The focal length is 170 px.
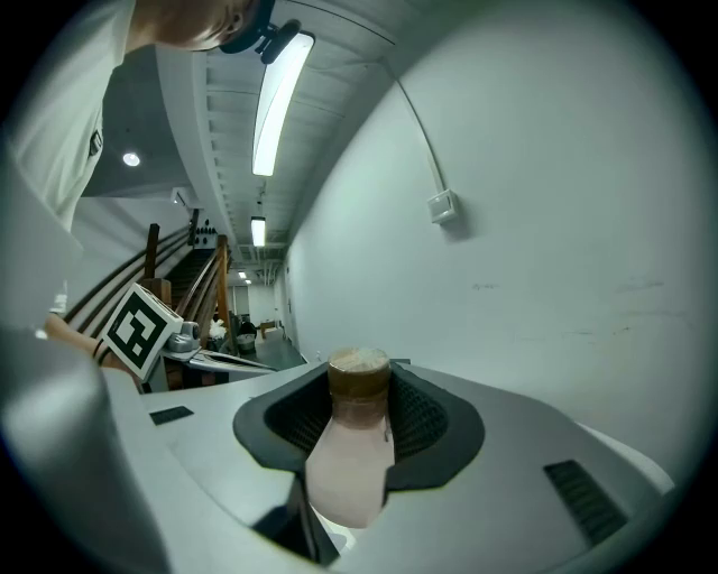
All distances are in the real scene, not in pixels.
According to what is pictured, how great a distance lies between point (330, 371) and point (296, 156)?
2227 mm

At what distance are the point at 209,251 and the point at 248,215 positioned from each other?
2.65 meters

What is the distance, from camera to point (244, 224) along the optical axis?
2987 mm

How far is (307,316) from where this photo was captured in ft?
7.66

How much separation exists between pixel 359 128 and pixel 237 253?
14.144ft

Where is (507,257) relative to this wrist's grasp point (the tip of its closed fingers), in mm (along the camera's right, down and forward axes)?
(406, -125, 264)

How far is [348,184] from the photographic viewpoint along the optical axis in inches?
43.24

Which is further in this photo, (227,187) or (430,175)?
(227,187)

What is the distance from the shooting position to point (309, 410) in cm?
7.8

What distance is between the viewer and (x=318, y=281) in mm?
1785

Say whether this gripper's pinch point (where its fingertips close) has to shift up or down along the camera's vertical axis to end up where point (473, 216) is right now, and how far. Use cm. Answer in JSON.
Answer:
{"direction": "up", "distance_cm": 25.7}

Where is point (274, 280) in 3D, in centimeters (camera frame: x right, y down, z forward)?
(-261.2, -9.1, 486.3)

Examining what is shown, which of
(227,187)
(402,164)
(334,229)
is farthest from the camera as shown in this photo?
(227,187)

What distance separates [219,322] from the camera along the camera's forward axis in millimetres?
2192

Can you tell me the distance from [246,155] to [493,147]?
7.111 feet

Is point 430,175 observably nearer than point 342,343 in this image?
Yes

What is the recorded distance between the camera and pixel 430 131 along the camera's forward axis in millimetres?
508

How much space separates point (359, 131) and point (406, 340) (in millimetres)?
1317

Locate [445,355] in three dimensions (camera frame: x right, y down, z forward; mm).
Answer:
(310, 261, 547)

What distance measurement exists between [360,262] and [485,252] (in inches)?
27.27

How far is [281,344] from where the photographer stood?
4.31 metres

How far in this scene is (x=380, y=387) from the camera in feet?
0.30

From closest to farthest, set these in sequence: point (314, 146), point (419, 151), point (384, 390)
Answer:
point (384, 390) < point (419, 151) < point (314, 146)

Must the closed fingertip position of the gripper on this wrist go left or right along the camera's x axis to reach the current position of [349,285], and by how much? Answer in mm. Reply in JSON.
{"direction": "left", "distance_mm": 65}

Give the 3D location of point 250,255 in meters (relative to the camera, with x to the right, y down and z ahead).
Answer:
(-2.890, -0.764, 4.019)

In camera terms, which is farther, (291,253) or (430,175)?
(291,253)

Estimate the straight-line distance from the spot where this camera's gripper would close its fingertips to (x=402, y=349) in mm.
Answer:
715
